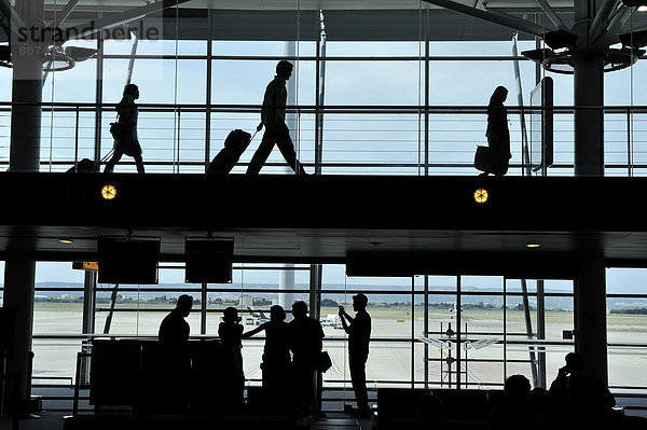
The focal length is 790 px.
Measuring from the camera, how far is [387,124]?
19.8 m

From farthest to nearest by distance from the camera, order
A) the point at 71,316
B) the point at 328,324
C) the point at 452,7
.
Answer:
the point at 71,316, the point at 328,324, the point at 452,7

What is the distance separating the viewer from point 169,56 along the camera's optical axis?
20250mm

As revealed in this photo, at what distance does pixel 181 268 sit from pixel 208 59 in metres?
5.46

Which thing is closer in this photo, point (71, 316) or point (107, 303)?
point (107, 303)

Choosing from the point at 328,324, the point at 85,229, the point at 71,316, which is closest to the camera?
the point at 85,229

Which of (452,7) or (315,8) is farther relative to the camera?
(315,8)

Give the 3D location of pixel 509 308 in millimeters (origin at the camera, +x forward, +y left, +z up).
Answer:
(17469, -4115, -2075)

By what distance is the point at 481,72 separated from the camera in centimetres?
2053

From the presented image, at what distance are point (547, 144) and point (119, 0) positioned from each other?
1305cm

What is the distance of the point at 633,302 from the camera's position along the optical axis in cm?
1909

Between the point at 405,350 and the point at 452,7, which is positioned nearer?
the point at 452,7

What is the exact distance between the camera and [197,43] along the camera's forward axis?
20.3 meters

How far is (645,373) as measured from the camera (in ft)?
81.6

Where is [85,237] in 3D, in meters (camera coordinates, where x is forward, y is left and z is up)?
(12.48, 3.76, -0.36)

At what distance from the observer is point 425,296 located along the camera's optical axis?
1803cm

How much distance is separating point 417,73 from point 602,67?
731 centimetres

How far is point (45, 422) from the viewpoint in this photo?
1277 cm

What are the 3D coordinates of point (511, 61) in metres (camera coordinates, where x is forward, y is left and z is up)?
(20.38, -4.86, 3.95)

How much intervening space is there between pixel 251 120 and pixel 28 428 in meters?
10.0

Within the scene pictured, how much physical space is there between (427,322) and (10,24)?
10.4 meters

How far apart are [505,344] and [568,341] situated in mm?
4623

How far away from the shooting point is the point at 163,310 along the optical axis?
19.0 m
